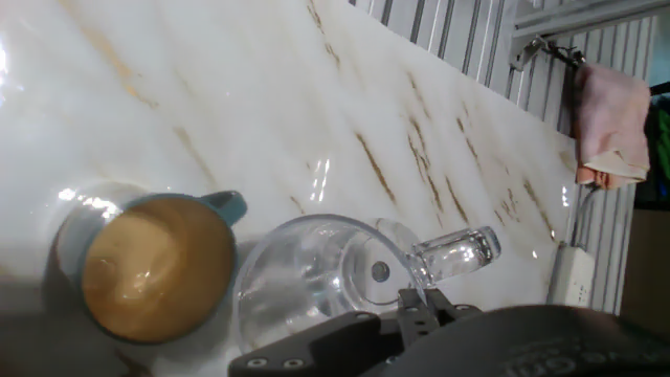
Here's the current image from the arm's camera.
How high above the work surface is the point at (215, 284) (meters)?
0.089 metres.
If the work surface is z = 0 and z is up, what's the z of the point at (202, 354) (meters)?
0.000 metres.
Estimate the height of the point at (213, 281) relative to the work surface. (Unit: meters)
0.085 metres.
